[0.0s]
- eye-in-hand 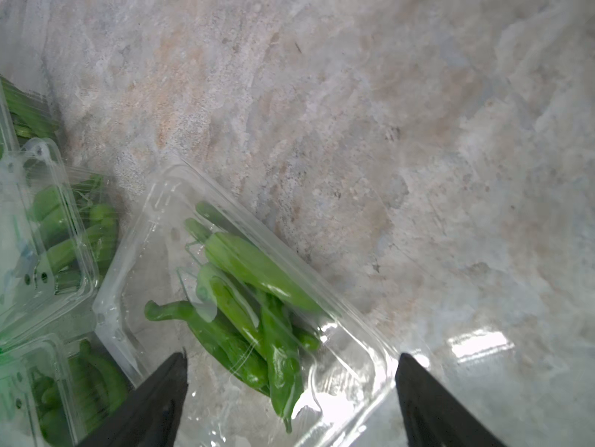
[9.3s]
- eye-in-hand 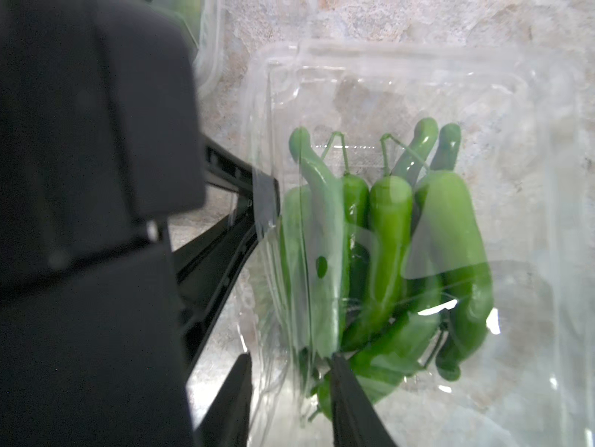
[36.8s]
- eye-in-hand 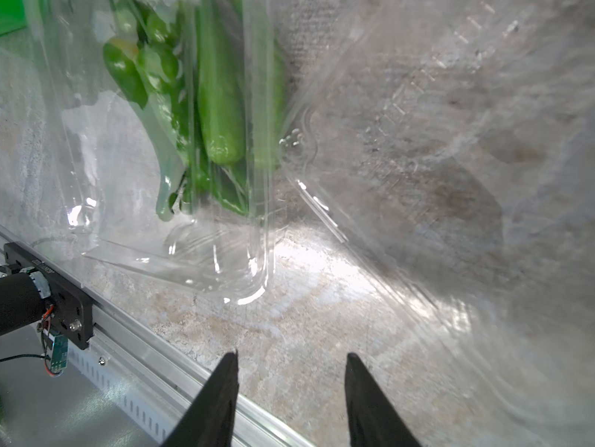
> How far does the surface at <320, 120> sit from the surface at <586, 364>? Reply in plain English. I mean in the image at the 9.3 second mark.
The surface at <320, 120> lies at a distance from the surface at <586, 364> of about 223 millimeters.
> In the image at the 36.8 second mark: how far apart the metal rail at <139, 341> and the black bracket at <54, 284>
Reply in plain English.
The direct distance between the metal rail at <139, 341> and the black bracket at <54, 284> works out to 147 millimeters.
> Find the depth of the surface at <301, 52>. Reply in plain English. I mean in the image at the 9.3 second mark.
In camera coordinates, the surface at <301, 52> has a depth of 172 millimeters.
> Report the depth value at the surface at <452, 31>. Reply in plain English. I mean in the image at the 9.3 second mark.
By my estimate, the surface at <452, 31> is 180 millimeters from the camera.
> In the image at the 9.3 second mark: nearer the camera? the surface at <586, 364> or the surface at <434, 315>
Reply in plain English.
Of the surface at <586, 364> and the surface at <434, 315>, nearest the camera position is the surface at <434, 315>.
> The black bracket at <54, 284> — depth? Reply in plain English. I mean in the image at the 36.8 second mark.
The photo places the black bracket at <54, 284> at a depth of 307 millimeters.
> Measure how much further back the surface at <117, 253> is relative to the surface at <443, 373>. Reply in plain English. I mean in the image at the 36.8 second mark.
From the viewpoint, the surface at <117, 253> is farther than the surface at <443, 373> by approximately 112 millimeters.
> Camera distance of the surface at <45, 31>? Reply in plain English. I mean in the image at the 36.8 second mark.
From where the picture was taken, the surface at <45, 31> is about 240 millimeters away.
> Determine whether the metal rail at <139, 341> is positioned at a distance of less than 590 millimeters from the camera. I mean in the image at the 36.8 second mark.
yes
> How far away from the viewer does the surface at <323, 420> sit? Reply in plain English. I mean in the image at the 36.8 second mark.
The surface at <323, 420> has a depth from the camera of 181 millimeters.
